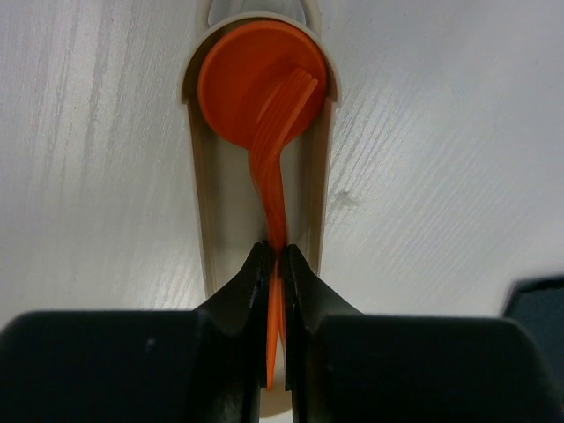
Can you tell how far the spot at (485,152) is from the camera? Around 15 centimetres.
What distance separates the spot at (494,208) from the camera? 16 centimetres from the camera.
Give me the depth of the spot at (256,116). Around 12 centimetres.
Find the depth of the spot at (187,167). Looks like 13 centimetres.
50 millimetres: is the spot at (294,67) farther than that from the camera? Yes.
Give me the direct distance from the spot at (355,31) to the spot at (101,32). roughly 8 centimetres
